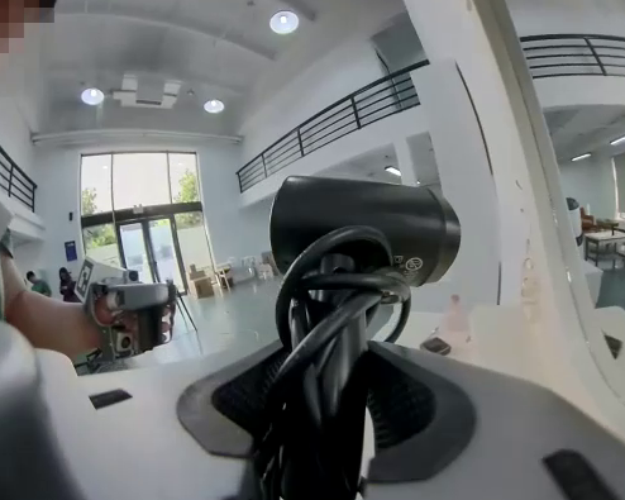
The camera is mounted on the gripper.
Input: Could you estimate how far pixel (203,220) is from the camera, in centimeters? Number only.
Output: 561.9
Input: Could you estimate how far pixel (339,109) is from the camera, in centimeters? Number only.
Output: 337.7
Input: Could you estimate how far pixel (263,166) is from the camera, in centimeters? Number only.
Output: 530.4
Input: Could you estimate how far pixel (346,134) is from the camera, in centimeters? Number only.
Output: 332.3
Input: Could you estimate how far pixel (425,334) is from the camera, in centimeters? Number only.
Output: 50.4
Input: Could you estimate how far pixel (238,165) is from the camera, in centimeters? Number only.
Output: 600.6
